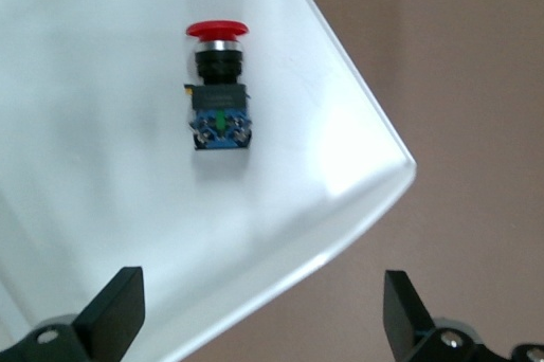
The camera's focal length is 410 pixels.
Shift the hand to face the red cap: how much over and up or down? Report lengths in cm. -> Left by 4.0cm; up by 11.2cm
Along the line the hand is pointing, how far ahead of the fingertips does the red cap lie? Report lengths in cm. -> About 11.0cm
